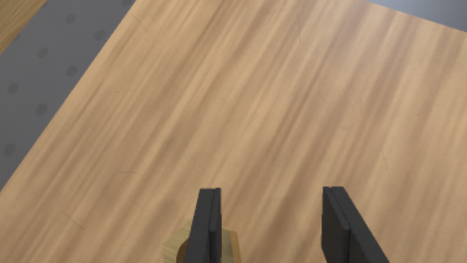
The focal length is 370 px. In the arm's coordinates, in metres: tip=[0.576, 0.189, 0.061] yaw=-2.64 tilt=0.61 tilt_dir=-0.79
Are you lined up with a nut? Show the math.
Nut: pixel (229, 254)
Spot straight below the gripper: (279, 221)
Gap right in the image ≈ -0.017 m
Gap up in the image ≈ -0.011 m
Image right, in the arm's axes = (cos(yaw), sin(yaw)) = (cos(-2.64), sin(-2.64)) = (-0.877, -0.481)
Image up, in the arm's axes = (-sin(yaw), cos(yaw)) = (0.481, -0.877)
Move = gap right × image right + gap up × image up = -0.017 × (-0.877, -0.481) + (-0.011) × (0.481, -0.877) = (0.010, 0.018) m
Target = tip + move = (0.576, 0.189) + (0.010, 0.018) = (0.586, 0.207) m
Length of the move = √(0.010² + 0.018²) = 0.021 m
Lined up (within 0.02 m)? 0.021 ≥ 0.02, so no
